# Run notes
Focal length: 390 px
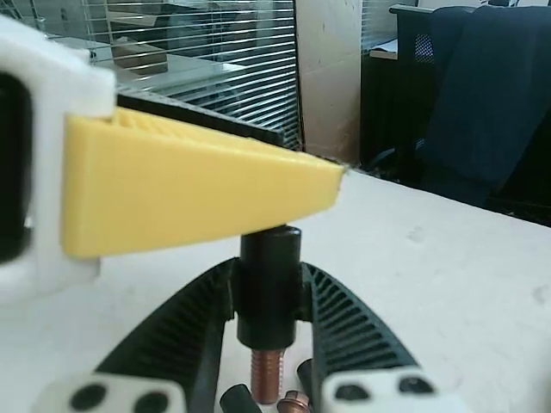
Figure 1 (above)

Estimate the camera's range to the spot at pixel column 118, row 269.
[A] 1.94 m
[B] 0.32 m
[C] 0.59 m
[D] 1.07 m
B
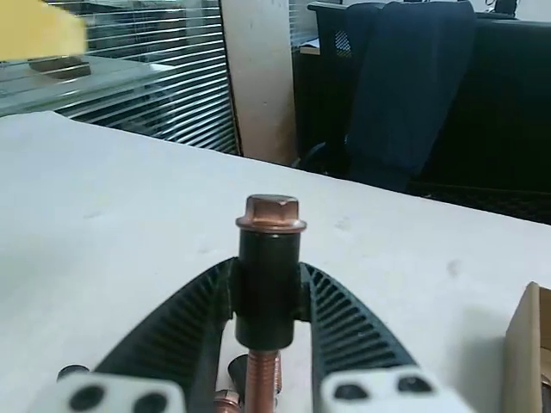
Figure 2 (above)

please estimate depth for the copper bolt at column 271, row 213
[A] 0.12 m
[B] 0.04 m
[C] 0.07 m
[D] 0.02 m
A
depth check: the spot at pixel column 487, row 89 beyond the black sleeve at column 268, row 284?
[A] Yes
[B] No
A
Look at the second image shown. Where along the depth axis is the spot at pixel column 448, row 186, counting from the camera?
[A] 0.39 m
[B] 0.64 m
B
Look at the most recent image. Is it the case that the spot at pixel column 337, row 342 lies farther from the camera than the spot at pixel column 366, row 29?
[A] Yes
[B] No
B
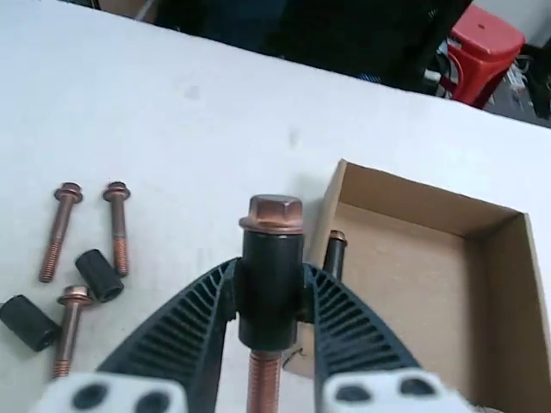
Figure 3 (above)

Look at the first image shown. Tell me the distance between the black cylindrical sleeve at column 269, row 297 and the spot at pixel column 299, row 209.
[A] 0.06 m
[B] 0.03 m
B
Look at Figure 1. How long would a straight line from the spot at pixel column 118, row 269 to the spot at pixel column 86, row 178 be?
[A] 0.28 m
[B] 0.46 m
A
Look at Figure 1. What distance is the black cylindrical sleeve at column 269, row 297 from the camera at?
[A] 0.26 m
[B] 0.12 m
B
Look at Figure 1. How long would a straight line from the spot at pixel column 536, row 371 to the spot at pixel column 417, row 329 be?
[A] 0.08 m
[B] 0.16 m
A
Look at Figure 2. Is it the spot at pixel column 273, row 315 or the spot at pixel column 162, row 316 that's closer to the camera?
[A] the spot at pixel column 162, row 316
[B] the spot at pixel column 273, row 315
A
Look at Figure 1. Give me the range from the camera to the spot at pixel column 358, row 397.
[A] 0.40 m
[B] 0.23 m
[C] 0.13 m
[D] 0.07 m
D
